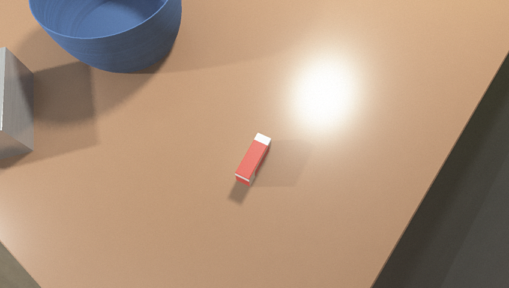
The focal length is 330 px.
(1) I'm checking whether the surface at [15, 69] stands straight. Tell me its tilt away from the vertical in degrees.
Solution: 0°
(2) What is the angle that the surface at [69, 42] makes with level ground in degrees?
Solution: 89°
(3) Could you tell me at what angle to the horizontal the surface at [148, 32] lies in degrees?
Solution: 87°
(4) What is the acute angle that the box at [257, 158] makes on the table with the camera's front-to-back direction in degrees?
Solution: 30°
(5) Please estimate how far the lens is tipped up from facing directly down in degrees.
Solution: 25°
